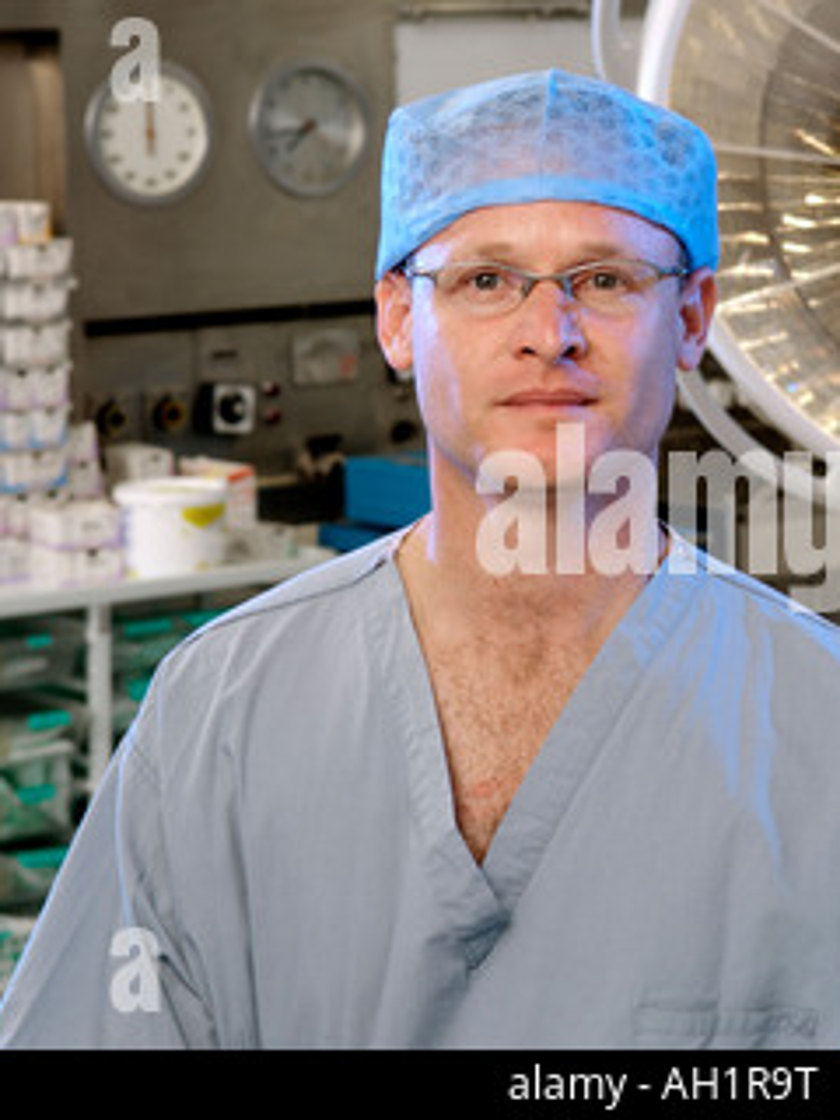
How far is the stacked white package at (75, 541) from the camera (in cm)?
396.9
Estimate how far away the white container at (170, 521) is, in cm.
401.6
